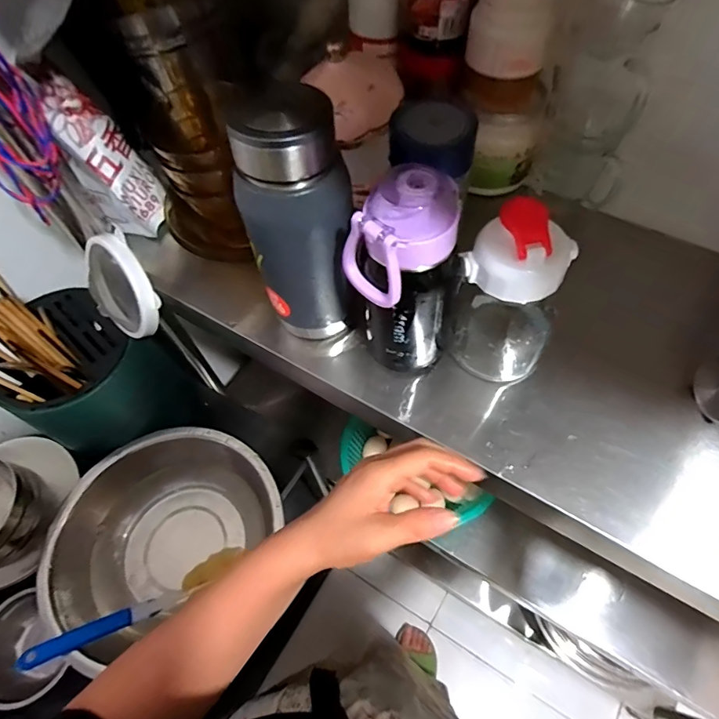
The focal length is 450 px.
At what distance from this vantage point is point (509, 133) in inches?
20.40

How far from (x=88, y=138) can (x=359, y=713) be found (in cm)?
65.0

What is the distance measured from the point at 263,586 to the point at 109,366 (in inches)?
14.28

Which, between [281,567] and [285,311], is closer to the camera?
[281,567]

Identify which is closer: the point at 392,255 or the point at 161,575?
the point at 392,255

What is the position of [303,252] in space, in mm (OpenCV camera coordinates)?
(-48, -92, 398)

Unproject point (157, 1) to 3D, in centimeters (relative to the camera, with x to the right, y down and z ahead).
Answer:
(-20.8, -37.0, 49.6)

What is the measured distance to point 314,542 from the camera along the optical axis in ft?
1.066

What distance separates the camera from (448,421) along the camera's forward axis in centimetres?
54.7

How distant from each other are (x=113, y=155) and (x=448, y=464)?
0.491 metres

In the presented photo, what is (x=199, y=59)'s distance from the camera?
1.754ft

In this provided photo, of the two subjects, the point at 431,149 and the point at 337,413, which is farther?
the point at 337,413

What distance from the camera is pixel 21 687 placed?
0.533 m

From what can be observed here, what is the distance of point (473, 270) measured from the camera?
0.361m

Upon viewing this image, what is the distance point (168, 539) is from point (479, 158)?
2.106 ft

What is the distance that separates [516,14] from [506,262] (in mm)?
277

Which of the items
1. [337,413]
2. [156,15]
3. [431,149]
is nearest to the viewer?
[431,149]

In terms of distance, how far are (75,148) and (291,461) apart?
48.4cm

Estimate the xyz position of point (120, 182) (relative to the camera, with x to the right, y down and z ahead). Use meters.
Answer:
(-0.265, -0.196, 0.522)

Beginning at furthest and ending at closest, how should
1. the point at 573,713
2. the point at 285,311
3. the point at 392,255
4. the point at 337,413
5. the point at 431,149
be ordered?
1. the point at 573,713
2. the point at 337,413
3. the point at 285,311
4. the point at 431,149
5. the point at 392,255

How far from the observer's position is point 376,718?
421 millimetres

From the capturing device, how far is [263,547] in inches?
13.56

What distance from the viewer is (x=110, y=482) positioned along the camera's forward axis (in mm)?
630
